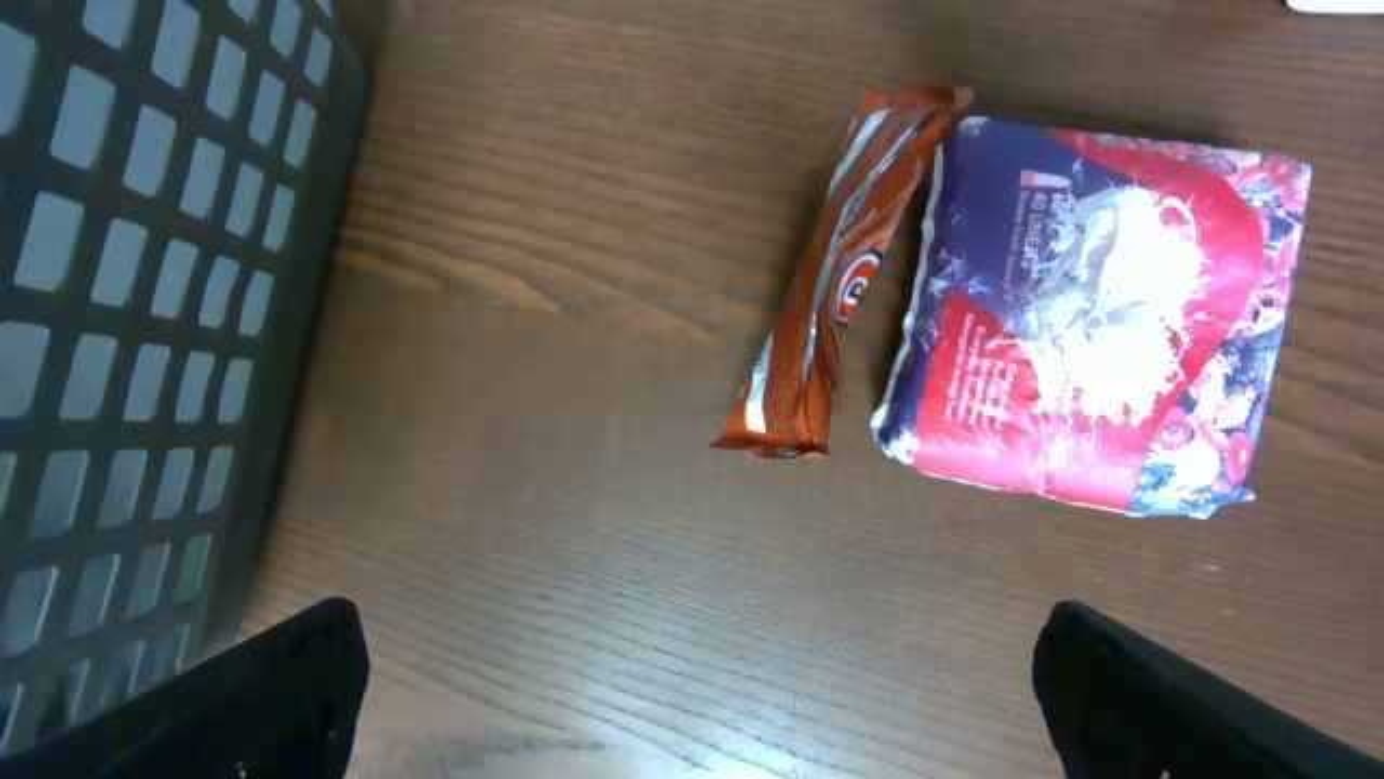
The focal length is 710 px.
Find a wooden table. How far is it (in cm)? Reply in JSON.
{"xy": [500, 390], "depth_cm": 32.9}
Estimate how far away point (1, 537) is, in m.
0.20
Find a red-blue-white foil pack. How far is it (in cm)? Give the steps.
Pixel: (1103, 325)
Edges: (1054, 499), (1125, 136)
Size in pixels = √((1125 - 1054)² + (499 - 136)²) = 370 px
True size ≈ 13.4 cm
Distance from the camera = focal length × true size / size in pixels = 710 × 13.4 / 370 = 25.7 cm
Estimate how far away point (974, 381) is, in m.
0.25
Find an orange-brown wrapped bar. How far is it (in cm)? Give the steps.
Pixel: (844, 269)
Edges: (765, 457), (925, 87)
Size in pixels = √((925 - 765)² + (457 - 87)²) = 403 px
True size ≈ 17.3 cm
Distance from the camera = focal length × true size / size in pixels = 710 × 17.3 / 403 = 30.5 cm
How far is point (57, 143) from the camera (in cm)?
19.1
